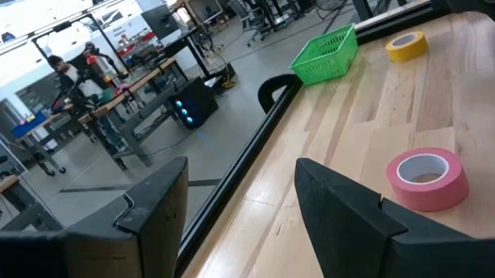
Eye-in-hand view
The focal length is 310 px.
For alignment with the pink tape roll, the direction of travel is right.
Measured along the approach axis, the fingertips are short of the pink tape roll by 16.6 cm.
